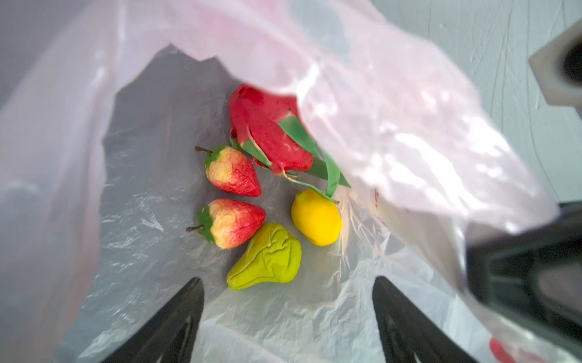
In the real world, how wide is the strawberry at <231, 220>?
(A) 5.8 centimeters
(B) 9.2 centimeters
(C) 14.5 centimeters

A

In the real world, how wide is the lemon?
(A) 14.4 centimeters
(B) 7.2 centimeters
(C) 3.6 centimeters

B

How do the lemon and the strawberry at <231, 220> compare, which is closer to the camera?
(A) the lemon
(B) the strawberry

B

